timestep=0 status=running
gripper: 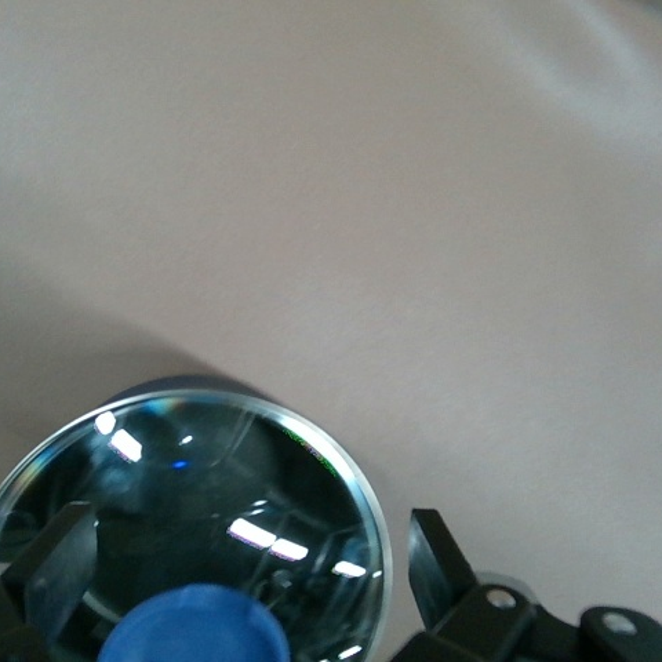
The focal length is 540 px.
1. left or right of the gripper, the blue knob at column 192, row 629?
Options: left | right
left
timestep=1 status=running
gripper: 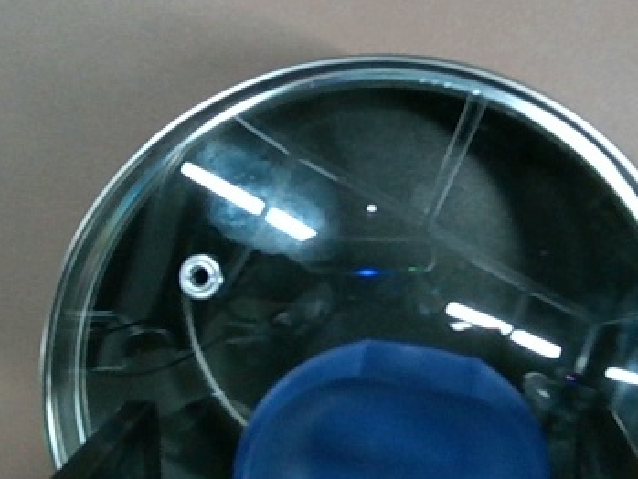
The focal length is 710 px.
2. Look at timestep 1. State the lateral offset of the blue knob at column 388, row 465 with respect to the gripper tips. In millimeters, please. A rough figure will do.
Right by 6 mm.
